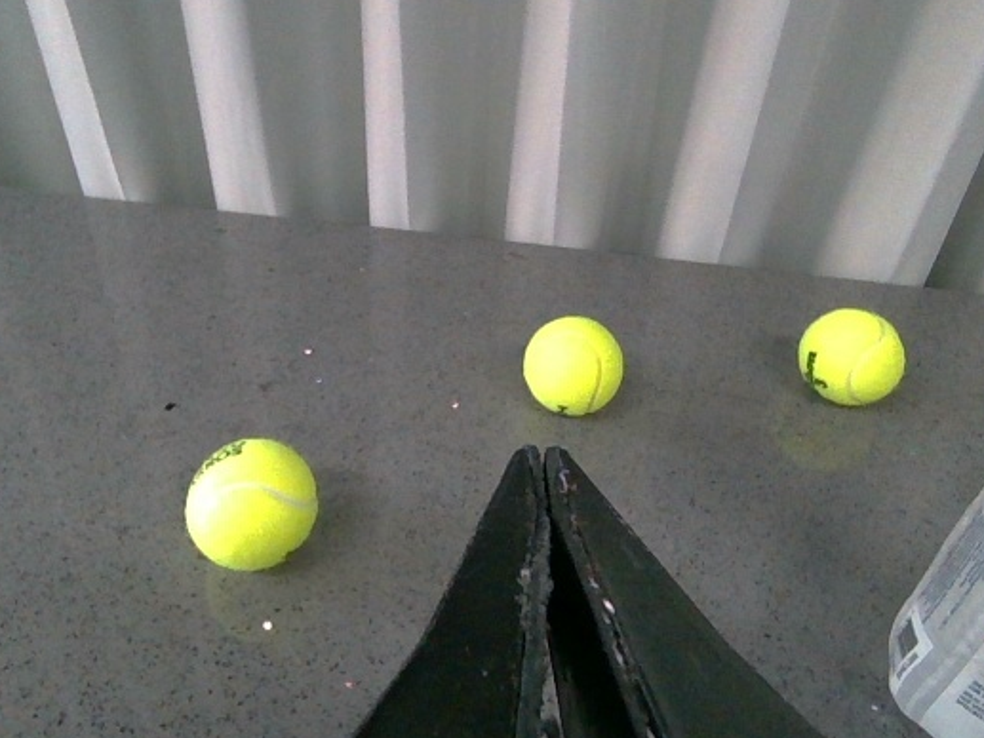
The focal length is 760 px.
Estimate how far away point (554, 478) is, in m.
0.091
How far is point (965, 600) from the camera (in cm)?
31.5
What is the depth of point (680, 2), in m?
0.601
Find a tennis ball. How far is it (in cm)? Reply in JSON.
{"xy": [252, 499], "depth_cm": 37.7}
